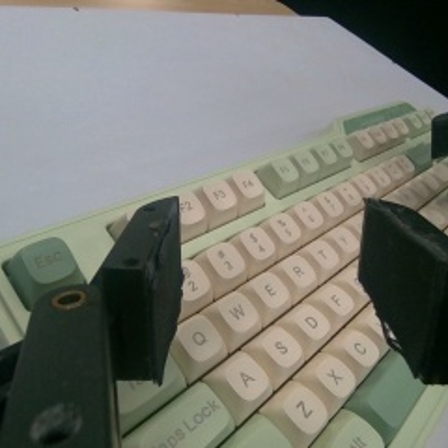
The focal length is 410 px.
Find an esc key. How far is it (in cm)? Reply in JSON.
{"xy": [42, 267], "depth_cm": 12.3}
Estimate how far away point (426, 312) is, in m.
0.07
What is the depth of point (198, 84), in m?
0.32
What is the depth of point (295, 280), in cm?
16.5
